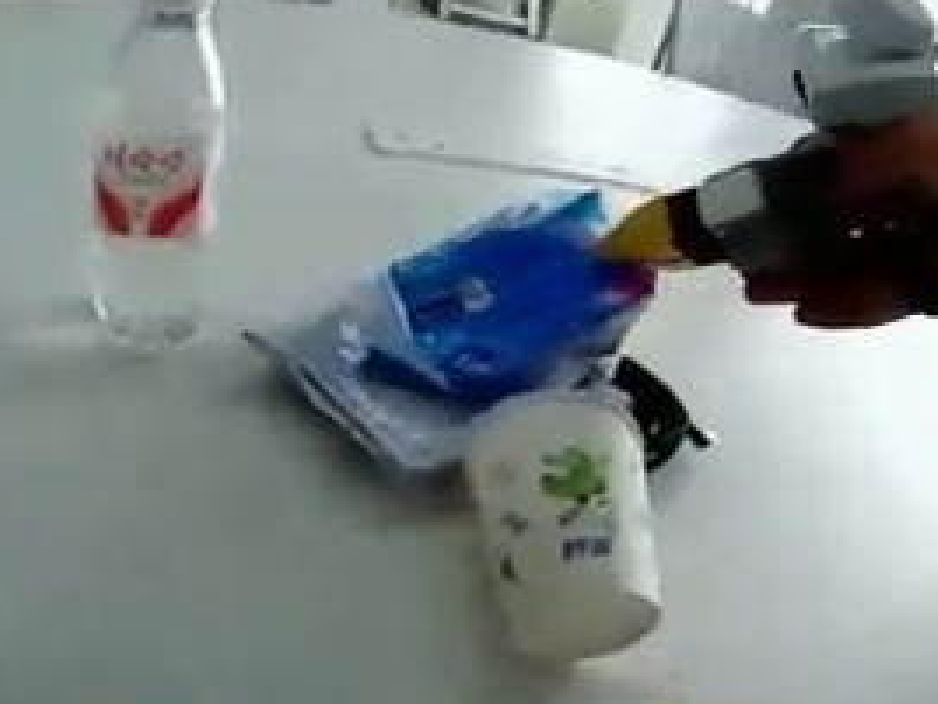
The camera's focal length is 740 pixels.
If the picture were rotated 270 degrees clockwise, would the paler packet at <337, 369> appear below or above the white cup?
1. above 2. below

2

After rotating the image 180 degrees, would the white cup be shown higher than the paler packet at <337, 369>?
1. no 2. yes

2

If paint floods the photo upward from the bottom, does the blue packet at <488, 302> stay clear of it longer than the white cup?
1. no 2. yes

2

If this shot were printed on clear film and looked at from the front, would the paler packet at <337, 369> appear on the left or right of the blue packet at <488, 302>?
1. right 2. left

2

